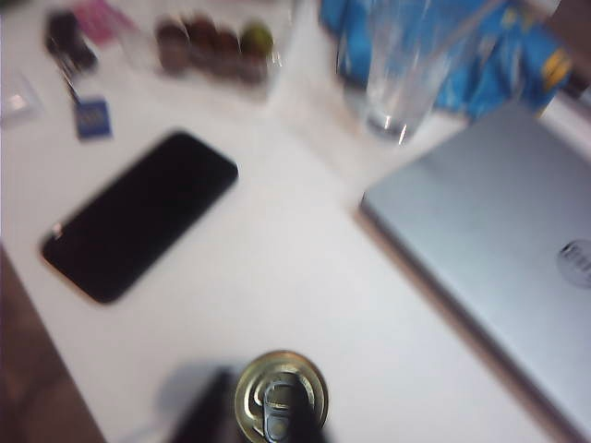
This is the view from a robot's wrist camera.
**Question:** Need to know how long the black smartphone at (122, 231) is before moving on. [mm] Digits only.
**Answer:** 163

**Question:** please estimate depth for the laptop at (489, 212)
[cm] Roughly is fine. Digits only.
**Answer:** 37

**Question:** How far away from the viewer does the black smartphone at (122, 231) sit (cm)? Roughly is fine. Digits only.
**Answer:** 35

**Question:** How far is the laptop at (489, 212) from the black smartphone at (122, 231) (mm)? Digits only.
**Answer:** 312

